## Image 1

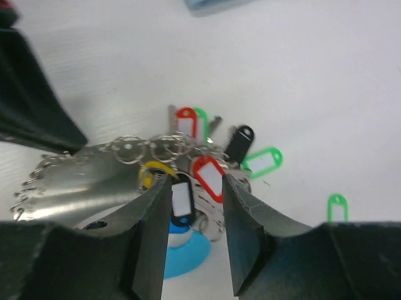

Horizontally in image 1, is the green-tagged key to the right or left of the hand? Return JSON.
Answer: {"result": "right"}
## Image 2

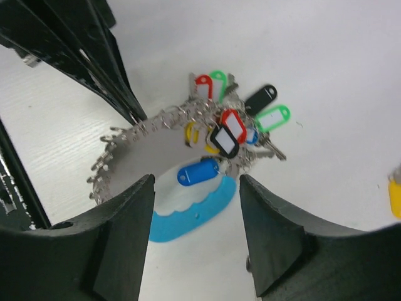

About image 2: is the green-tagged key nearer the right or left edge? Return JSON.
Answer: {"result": "right"}
